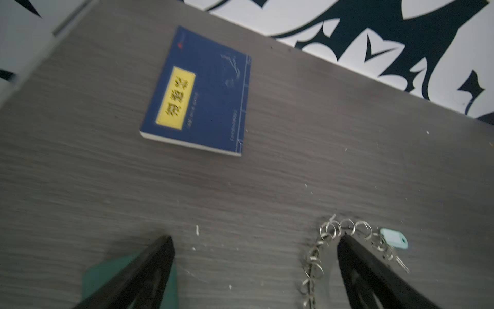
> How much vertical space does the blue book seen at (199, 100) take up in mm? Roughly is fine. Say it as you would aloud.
twenty-one millimetres
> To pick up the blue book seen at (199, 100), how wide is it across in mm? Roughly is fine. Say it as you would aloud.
one hundred thirty millimetres
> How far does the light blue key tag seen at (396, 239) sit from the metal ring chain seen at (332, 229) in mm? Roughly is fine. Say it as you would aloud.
one hundred fourteen millimetres
